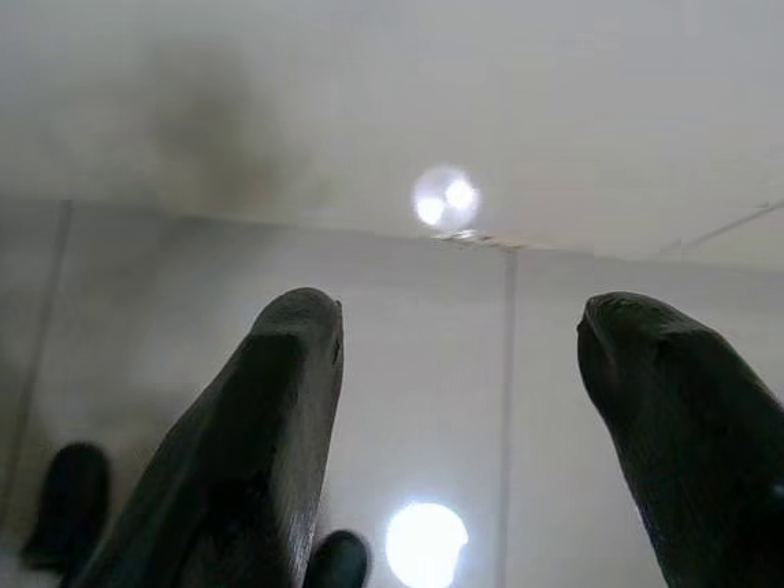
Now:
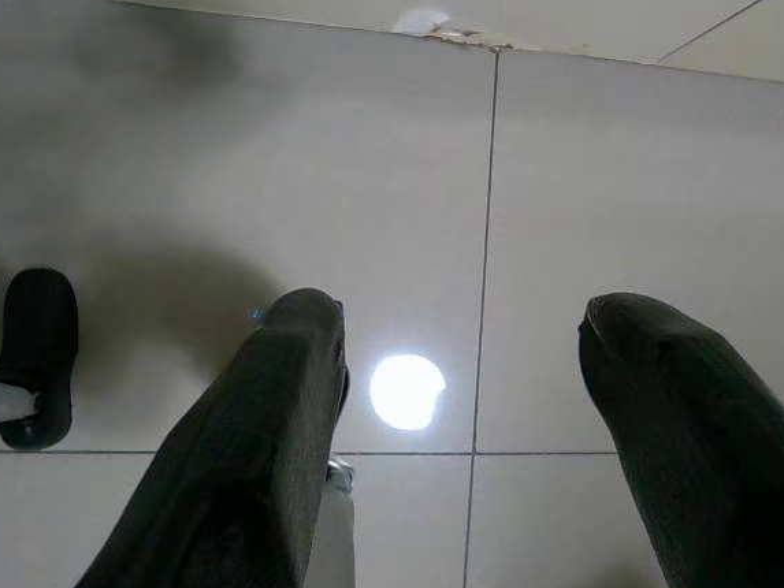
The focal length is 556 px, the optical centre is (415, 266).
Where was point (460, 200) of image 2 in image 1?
[478, 380]
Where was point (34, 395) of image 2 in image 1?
[60, 578]
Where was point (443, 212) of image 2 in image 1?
[463, 392]
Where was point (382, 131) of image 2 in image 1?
[406, 316]
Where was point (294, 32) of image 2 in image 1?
[332, 230]
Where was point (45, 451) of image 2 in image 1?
out of view
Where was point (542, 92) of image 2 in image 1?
[554, 280]
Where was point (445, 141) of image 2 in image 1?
[464, 325]
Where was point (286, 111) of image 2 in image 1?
hidden
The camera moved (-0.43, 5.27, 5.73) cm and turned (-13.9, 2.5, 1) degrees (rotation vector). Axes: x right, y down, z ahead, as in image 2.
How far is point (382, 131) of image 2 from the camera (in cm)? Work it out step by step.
Match in image 1: (406, 316)
Lens distortion: small
Without the rotation = (406, 316) rotated by (13.9, -2.5, -1) degrees = (381, 181)
Parallax in y = 181 - 131 = 50 px
Pixels from centre = 181 - 266 = -85 px
Depth = (focal length * move down - pixels from centre * move ahead) / parallax = (556 * 5.27 - (-85) * 5.73) / 50 = (2930.12 - (-487.05)) / 50 = 3417.17 / 50 = 68.3 cm
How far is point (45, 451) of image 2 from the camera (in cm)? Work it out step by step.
Match in image 1: out of view, so can't triangulate
Depth by eye ~ 63.8 cm
